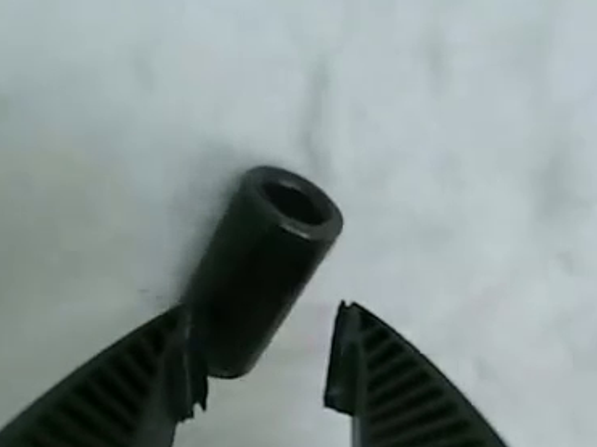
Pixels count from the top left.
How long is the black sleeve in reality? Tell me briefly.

In real life, the black sleeve is about 3.7 centimeters long.

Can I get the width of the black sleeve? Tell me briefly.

Width-wise, the black sleeve comes in at 1.8 centimeters.

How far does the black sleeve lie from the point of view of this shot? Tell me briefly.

The distance between the lens and the black sleeve is 11.8 centimeters.

